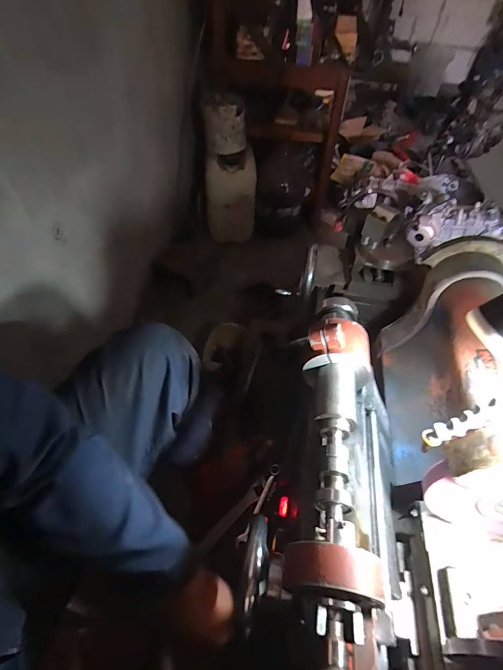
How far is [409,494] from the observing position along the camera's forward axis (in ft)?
1.589

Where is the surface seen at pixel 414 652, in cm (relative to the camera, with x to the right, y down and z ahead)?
(17.3, 33.8, 37.8)

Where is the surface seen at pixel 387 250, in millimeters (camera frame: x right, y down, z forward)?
(267, -165, 696)

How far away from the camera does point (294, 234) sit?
198.9 centimetres

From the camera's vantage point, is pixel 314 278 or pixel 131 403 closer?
pixel 131 403

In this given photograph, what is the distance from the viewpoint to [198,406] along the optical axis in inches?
24.97

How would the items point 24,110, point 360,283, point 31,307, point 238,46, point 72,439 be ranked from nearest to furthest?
point 72,439, point 360,283, point 31,307, point 24,110, point 238,46

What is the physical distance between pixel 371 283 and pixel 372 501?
46.0 cm

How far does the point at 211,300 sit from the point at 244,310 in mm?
168

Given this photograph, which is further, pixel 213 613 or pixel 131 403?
pixel 131 403

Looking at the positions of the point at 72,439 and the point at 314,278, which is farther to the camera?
the point at 314,278

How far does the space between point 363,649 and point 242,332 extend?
1.060 meters

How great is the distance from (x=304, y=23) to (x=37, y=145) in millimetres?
1159

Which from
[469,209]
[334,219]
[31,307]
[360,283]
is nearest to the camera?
[360,283]

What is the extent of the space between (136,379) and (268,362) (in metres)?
0.730

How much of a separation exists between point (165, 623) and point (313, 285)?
0.611m

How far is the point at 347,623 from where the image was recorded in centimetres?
27.9

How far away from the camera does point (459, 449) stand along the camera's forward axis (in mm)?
319

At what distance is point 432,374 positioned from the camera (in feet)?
1.720

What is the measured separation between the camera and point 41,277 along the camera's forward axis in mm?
852

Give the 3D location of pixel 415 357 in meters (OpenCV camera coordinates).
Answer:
(0.268, 0.037, 0.579)

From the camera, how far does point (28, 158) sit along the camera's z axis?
1018mm

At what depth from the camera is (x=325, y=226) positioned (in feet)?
6.884
